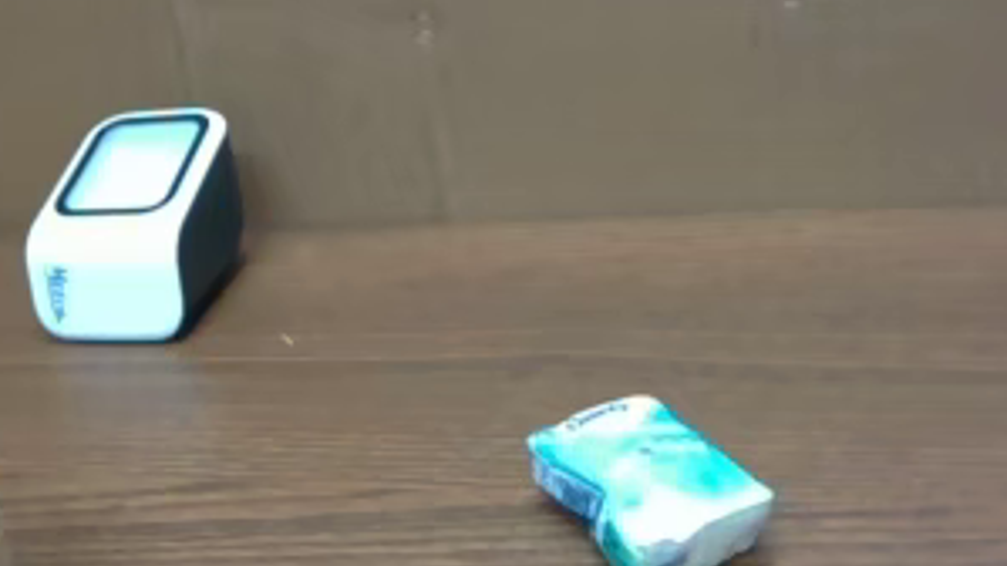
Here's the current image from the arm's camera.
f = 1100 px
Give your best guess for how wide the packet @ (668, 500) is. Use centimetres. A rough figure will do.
7 centimetres
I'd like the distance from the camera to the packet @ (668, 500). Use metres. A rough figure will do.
0.35 metres
